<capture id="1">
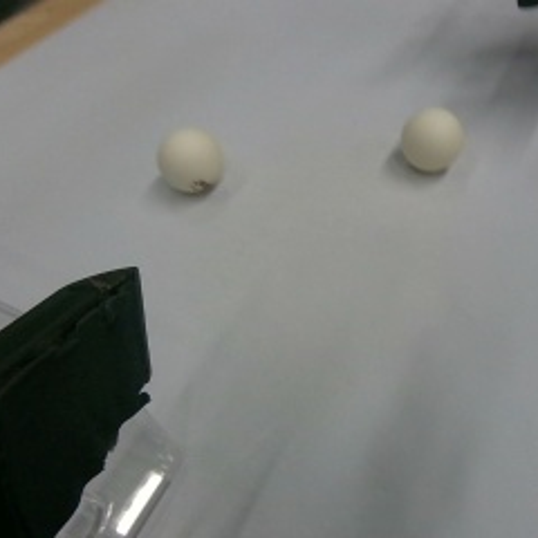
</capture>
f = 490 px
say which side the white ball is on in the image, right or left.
right
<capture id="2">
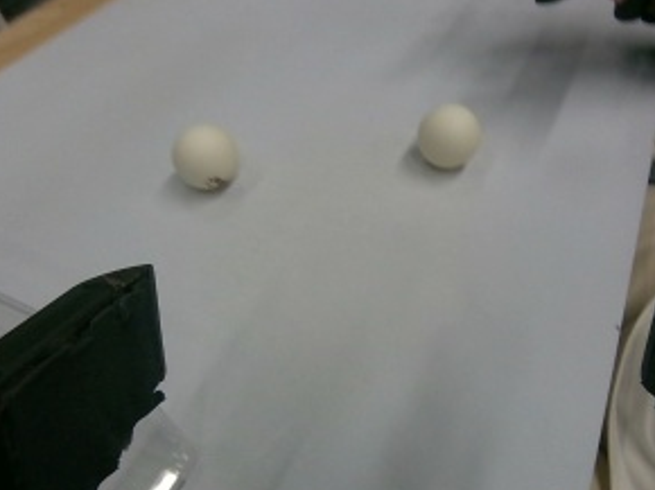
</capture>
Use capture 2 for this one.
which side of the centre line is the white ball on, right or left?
right
